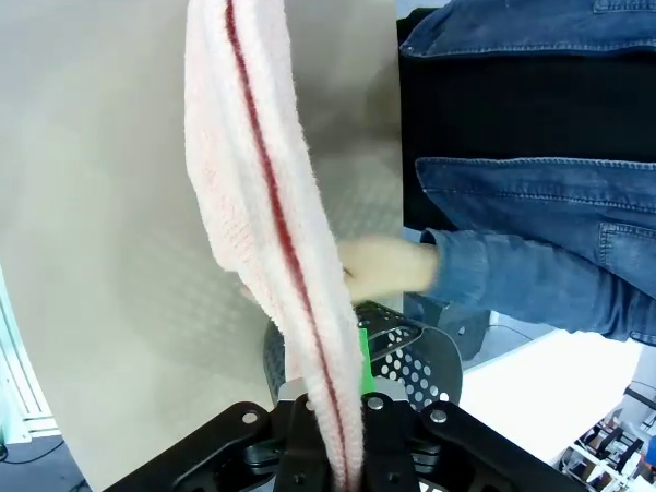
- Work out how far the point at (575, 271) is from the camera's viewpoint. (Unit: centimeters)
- Roughly 37.9cm
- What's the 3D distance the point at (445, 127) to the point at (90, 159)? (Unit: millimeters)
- Roughly 461mm
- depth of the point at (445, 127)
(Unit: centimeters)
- Roughly 49.7cm
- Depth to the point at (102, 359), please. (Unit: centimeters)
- Roughly 47.7cm
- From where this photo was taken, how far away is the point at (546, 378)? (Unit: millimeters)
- Roughly 938mm
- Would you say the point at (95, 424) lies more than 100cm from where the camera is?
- No
